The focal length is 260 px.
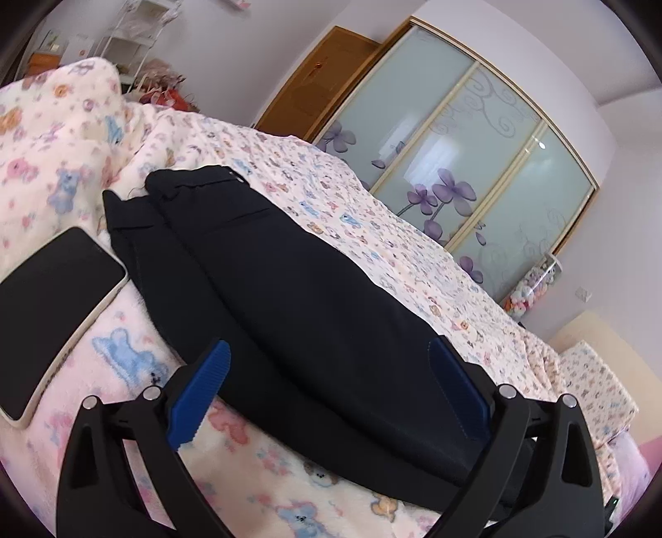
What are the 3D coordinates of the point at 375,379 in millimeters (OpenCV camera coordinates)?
(39, 96, 206)

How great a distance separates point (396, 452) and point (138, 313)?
0.203m

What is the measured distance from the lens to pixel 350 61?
2.210 m

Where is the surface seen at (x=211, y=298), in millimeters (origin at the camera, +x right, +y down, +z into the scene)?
(-84, 20, 163)

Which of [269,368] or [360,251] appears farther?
[360,251]

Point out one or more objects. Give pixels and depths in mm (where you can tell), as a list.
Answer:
- blanket [137,364]: 95 mm
- pants [290,298]
- phone [54,306]

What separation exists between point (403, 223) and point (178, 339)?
1151mm

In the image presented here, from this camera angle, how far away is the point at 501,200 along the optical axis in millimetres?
1802

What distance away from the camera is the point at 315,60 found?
7.705ft

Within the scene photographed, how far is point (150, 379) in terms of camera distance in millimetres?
94

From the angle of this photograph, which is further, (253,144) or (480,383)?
(253,144)

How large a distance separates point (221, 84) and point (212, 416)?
2.820 meters

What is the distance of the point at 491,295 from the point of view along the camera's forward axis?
2037 mm

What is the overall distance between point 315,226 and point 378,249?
0.615ft

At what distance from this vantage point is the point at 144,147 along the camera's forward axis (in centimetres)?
21.8

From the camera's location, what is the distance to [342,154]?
2135 mm

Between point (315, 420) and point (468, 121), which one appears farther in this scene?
point (468, 121)

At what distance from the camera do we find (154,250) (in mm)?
154
